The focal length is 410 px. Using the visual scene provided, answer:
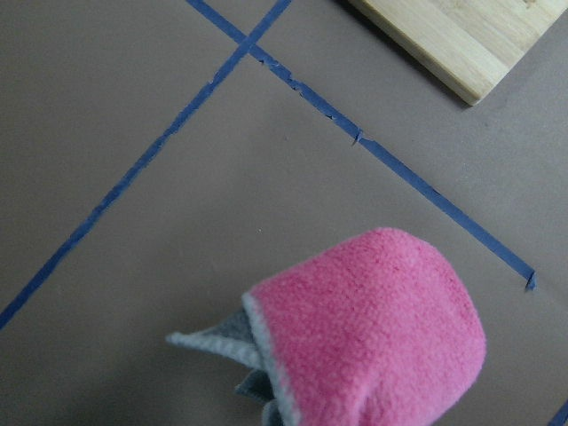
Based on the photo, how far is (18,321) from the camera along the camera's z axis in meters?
0.346

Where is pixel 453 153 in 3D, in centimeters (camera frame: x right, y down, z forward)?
(13.9, -4.8, 33.9)

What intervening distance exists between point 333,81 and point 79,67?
22.3 centimetres

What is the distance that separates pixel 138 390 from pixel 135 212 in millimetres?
147

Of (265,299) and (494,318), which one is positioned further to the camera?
(494,318)

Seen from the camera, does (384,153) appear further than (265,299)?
Yes

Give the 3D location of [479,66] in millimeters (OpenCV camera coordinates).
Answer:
(157, -117, 330)

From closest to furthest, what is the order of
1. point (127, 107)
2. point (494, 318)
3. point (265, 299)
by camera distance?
point (265, 299), point (494, 318), point (127, 107)

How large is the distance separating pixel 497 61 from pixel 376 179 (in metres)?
0.134

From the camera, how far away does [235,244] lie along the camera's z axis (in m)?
0.343

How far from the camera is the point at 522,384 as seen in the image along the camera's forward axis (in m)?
0.325

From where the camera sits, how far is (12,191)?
1.165 feet

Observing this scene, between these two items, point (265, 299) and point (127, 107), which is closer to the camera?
point (265, 299)

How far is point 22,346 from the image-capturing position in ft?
1.128

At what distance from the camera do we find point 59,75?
1.186 ft

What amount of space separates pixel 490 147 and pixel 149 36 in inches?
12.07

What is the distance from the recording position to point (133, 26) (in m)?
0.362

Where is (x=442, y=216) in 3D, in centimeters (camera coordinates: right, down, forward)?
(12.9, 0.4, 33.6)

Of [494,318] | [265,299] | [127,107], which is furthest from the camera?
[127,107]

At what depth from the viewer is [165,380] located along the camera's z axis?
33.6 centimetres

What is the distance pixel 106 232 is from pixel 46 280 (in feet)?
0.211

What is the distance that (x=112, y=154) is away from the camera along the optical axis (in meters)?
0.353

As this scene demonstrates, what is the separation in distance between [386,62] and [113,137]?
243 mm
